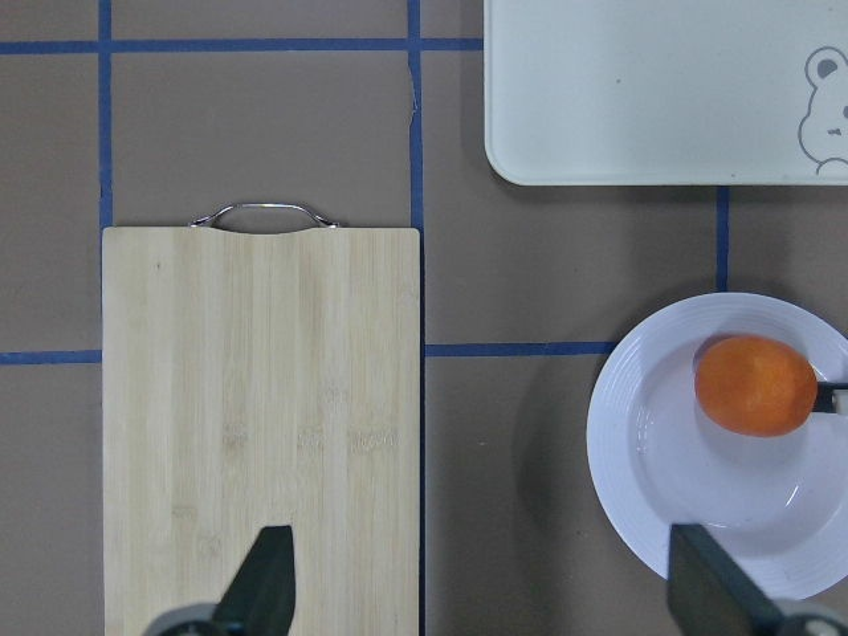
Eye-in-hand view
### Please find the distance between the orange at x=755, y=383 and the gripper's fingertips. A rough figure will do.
14 in

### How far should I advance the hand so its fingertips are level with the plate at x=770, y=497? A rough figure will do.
12 in

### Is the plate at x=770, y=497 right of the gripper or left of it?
right

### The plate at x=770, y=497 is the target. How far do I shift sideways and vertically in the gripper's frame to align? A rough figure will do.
10 in to the right, 5 in down

